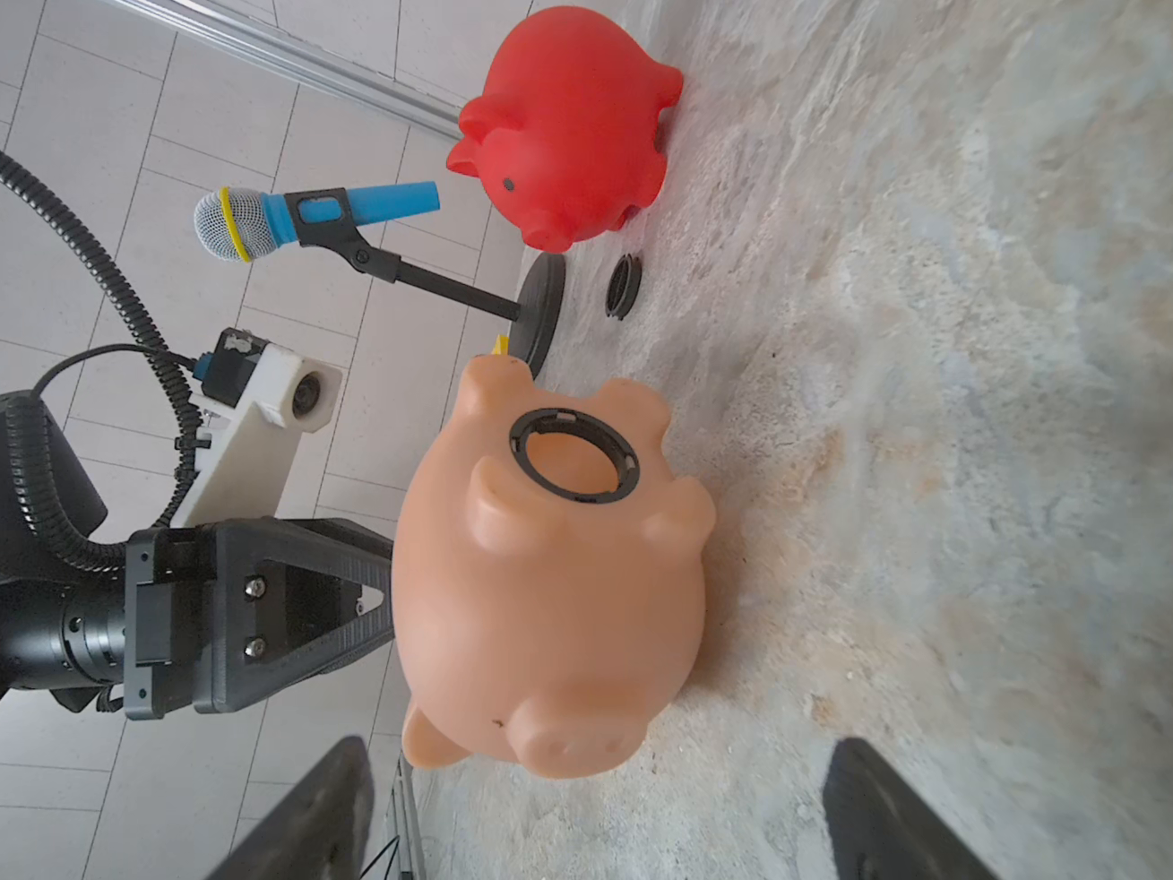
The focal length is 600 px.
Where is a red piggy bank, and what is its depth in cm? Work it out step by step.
Position in the image: (562, 120)
Opposite edges: (489, 73), (656, 196)
Apparent size = sqrt((656 - 489)^2 + (196 - 73)^2) = 207 px
Actual size ≈ 11.0 cm
Distance from the camera = focal length * actual size / apparent size = 600 * 11.0 / 207 = 31.9 cm
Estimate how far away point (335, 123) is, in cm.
77.3
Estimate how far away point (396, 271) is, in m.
0.51
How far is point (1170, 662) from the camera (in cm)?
9.2
